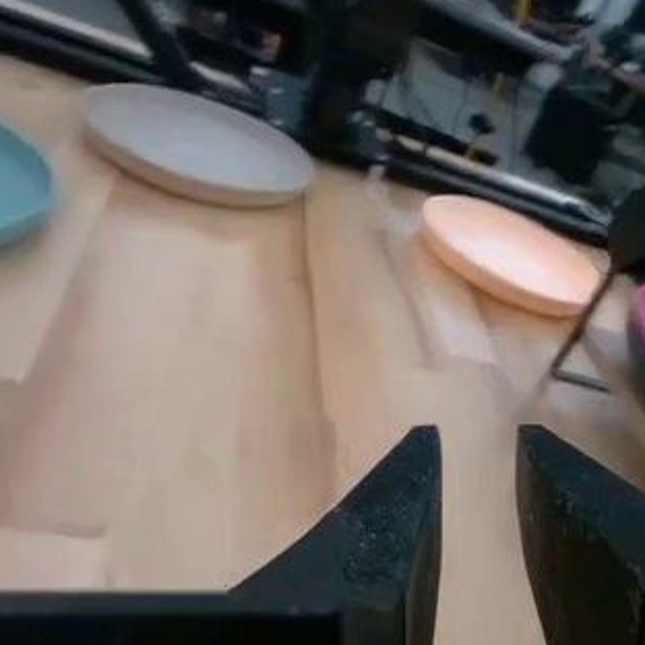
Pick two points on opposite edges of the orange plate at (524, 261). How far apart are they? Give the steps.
Real span ≈ 17.2 cm
Edges: (424, 214), (590, 297)
Span in pixels = √((590 - 424)² + (297 - 214)²) = 186 px
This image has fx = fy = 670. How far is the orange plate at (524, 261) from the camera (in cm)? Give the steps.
Depth = focal length × real span / span in pixels = 670 × 17.2 / 186 = 62.0 cm
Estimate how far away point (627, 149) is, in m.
4.29
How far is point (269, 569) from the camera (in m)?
0.06
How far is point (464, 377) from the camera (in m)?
0.44
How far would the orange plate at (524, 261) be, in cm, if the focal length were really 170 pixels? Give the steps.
Depth = focal length × real span / span in pixels = 170 × 17.2 / 186 = 15.7 cm
